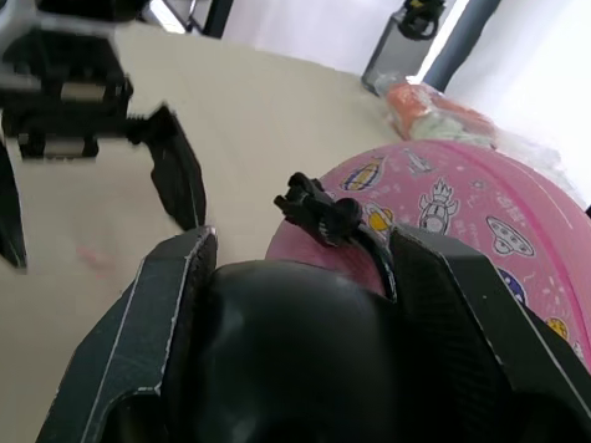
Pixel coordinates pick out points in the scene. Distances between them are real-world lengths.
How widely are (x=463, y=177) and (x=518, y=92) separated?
2.778 feet

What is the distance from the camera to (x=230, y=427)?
62mm

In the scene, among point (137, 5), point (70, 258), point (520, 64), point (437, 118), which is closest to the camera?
point (137, 5)

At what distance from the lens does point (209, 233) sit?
0.093m

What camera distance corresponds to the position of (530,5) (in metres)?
0.937

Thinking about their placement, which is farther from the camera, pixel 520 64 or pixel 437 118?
pixel 520 64

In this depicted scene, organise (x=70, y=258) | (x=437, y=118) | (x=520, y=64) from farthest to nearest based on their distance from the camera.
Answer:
(x=520, y=64), (x=437, y=118), (x=70, y=258)

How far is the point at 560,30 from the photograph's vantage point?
88.9 centimetres

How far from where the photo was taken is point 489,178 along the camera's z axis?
21.1 cm

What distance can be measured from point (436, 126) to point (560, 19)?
41.4 cm

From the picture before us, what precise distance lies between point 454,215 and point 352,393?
0.470 ft

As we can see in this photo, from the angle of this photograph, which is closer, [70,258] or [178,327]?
[178,327]

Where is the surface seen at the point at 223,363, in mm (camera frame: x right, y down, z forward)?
(-10, 20, 67)

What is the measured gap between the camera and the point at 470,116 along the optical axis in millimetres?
770

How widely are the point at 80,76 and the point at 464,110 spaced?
2.258 ft

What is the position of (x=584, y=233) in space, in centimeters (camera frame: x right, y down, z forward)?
(12.1, 0.5, 21.0)

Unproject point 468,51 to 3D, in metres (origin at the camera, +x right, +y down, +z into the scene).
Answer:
(0.366, -0.360, 1.038)

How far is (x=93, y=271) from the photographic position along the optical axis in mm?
300

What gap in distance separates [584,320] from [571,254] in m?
0.026

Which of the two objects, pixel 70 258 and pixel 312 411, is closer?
pixel 312 411

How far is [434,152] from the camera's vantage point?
229mm

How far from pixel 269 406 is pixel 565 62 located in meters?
0.998

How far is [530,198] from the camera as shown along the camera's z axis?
8.16 inches
